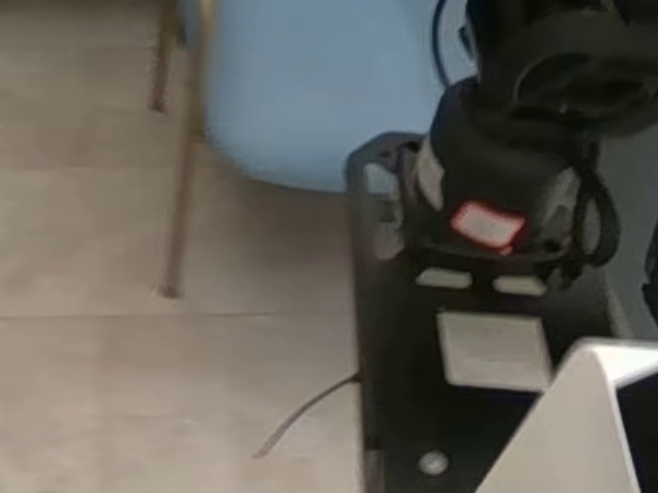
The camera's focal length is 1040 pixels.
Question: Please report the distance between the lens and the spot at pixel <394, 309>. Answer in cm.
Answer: 61.6 cm.

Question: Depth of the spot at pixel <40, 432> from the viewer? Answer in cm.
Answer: 142.2 cm.

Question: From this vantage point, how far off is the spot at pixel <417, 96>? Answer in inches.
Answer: 58.5 in.

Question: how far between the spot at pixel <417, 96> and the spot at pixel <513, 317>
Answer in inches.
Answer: 35.0 in.

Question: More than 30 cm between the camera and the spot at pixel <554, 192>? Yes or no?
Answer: Yes.

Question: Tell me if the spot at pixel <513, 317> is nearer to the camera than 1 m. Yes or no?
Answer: Yes.

